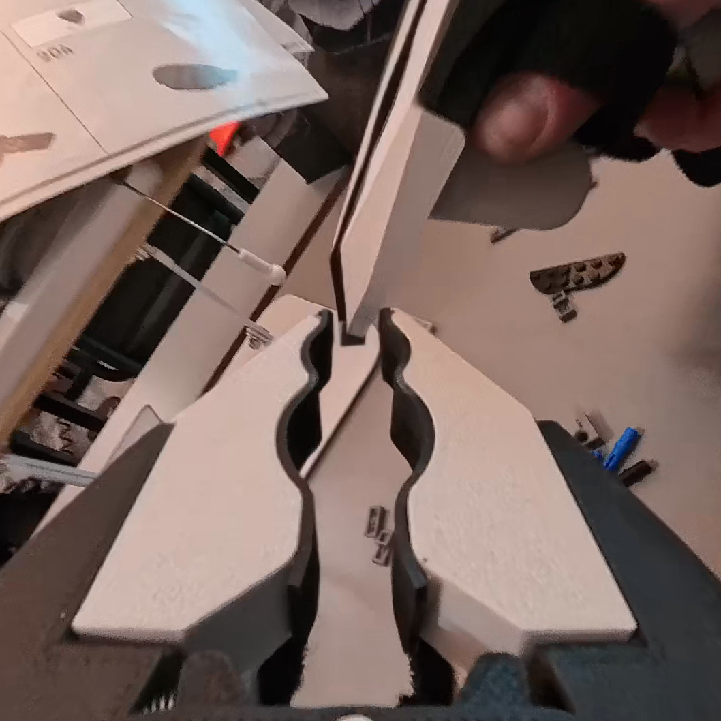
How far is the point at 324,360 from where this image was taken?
12.1 cm

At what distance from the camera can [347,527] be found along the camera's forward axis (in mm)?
299

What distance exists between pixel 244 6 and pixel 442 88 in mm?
273

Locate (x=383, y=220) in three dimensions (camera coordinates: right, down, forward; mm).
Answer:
(6, -36, 142)

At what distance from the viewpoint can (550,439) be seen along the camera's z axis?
91 millimetres

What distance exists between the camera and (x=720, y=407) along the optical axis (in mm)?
205

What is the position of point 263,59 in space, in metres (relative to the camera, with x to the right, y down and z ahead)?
(-0.054, -0.166, 0.308)

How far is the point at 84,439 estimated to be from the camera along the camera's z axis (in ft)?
7.415

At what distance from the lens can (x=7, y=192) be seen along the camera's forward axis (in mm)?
228

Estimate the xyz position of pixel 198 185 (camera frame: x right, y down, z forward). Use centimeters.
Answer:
(-37.9, -40.5, 128.8)

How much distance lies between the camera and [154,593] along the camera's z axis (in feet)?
0.217

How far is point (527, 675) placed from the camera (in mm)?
61

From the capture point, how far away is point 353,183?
16.9 centimetres
